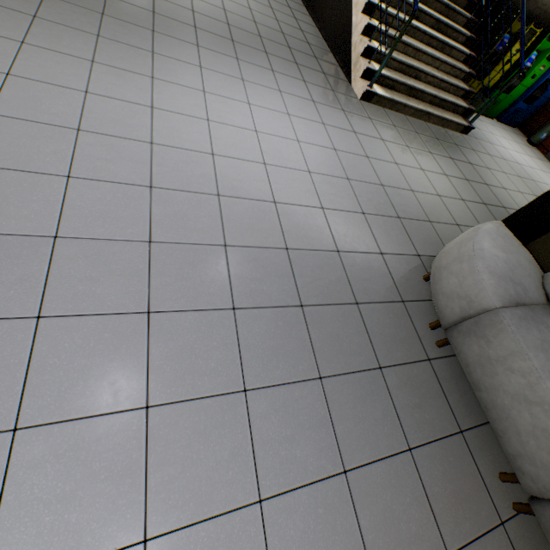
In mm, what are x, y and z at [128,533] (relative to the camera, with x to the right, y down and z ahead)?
(-594, 1047, 1115)

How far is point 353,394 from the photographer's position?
1.78 meters

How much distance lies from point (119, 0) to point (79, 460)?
4669 mm

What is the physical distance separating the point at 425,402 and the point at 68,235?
8.46 ft

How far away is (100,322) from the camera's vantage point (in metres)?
1.46

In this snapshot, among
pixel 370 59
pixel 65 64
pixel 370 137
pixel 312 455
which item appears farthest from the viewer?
pixel 370 59

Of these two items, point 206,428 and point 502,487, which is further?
point 502,487

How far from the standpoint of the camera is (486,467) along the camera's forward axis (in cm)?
186

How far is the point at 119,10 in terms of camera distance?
314 cm

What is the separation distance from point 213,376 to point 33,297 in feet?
3.31

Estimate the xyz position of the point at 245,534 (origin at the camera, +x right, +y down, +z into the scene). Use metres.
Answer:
(-0.13, 1.17, 1.24)

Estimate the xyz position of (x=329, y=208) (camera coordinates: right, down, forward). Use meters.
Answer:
(0.53, -0.65, 2.68)

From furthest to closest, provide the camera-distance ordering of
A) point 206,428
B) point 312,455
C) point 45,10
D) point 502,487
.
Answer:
point 45,10 → point 502,487 → point 312,455 → point 206,428

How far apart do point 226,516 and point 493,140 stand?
7.99m

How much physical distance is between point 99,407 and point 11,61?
2.77 meters

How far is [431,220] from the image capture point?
3.28 meters

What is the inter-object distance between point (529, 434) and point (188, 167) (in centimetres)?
298

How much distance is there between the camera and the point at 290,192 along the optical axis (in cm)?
259

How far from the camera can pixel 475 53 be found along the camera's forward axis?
5.65 m

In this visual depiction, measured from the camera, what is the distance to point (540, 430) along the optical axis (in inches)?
63.5

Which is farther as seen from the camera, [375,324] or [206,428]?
[375,324]

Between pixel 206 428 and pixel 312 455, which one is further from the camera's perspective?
pixel 312 455

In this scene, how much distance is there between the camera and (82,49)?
2.56 metres
